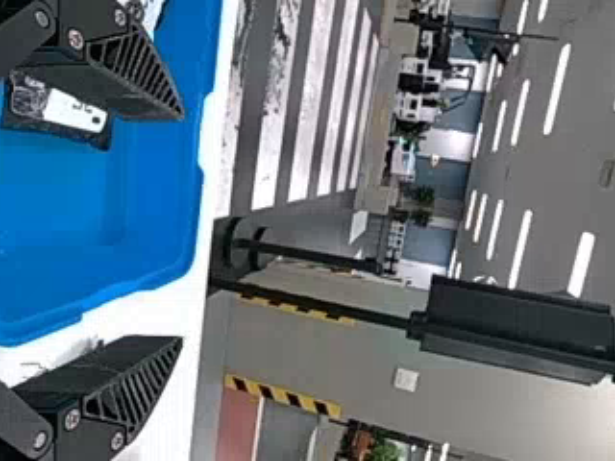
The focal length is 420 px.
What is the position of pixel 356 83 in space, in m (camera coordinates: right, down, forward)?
(0.616, -1.838, 5.152)

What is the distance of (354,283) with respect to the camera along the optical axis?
3.018 meters

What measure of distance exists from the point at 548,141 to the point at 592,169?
1.937m

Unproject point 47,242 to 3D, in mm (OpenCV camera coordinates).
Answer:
(-231, 11, 381)

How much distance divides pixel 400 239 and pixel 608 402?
34.380 feet

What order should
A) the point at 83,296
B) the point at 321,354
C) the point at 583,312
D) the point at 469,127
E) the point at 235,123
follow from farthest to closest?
the point at 469,127 > the point at 321,354 > the point at 235,123 > the point at 583,312 > the point at 83,296

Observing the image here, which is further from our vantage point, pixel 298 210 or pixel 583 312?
pixel 298 210

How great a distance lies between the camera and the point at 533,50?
7765mm

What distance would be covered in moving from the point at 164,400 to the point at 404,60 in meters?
9.414

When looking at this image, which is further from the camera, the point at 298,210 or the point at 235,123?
the point at 298,210

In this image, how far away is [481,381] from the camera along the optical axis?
7.689ft

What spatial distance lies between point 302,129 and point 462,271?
847.0 centimetres

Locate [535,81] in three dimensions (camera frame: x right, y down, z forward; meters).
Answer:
(4.128, -2.706, 7.257)

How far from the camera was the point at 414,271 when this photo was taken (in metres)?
12.593

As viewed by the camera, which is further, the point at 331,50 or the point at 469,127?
the point at 469,127

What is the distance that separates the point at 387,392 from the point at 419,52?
26.783 ft

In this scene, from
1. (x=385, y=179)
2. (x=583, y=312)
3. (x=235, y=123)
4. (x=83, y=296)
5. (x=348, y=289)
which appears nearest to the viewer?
(x=83, y=296)

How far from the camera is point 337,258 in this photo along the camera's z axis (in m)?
2.499

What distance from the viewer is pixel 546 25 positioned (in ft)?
23.291

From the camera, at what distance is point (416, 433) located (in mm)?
2487

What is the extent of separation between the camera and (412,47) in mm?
6564

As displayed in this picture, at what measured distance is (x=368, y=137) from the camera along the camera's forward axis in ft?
22.716

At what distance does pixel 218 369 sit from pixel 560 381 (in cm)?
203.4
